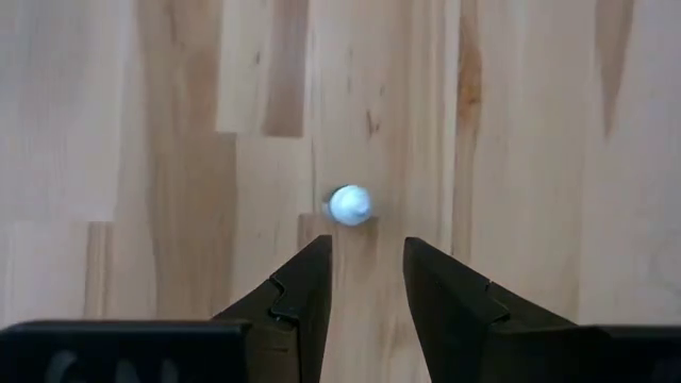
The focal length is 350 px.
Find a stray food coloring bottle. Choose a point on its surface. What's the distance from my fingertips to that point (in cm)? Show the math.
Where the fingertips would meet: at (375, 255), depth ~ 11.0 cm
Stray food coloring bottle: at (349, 204), depth ~ 17.6 cm
Ahead = object depth - fingertip depth = 17.6 - 11.0 = 6.6 cm
Right of the fingertips ~ -0.7 cm
Down from the fingertips ~ -1.4 cm
Straight-line distance = sqrt(ahead**2 + right**2 + down**2) = sqrt(6.6**2 + (-0.7)**2 + (-1.4)**2) = 6.8 cm
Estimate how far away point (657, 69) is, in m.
0.24
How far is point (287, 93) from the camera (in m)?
0.18
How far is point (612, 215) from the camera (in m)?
0.23
